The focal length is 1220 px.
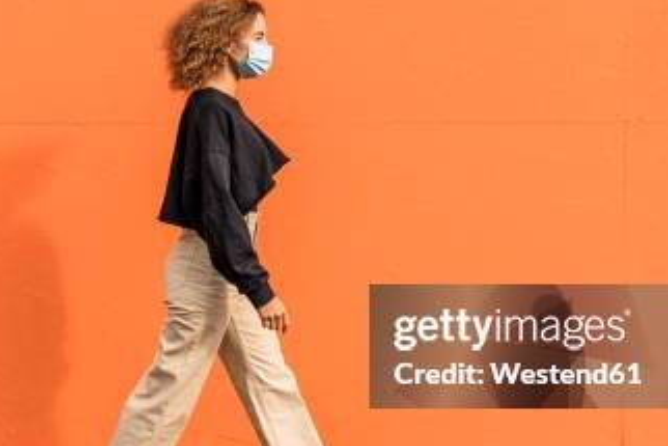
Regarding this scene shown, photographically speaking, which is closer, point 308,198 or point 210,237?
point 210,237

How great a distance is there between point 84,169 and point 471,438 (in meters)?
1.84

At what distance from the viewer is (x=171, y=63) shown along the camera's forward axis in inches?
158

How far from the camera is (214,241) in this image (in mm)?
3780

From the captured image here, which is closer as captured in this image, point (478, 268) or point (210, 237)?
point (210, 237)

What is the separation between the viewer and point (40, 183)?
466 centimetres

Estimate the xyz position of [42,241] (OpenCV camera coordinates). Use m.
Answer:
(-1.13, 0.07, 4.69)

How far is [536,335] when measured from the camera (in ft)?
15.8

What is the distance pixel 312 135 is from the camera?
467 cm

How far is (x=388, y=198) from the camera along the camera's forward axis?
185 inches

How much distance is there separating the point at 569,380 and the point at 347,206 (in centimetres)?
110

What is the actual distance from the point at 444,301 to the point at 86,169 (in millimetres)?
1477

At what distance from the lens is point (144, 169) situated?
15.3 feet

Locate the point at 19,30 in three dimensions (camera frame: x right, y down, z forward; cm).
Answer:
(-120, -74, 461)

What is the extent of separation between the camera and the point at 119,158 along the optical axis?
15.3ft

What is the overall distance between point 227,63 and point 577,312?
5.74 ft

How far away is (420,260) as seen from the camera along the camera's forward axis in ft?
15.5

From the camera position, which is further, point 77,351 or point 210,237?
point 77,351

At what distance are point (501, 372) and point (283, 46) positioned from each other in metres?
1.51

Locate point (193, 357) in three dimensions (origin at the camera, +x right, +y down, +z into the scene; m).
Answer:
(-0.46, 0.44, 3.99)

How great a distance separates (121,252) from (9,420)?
0.81 m
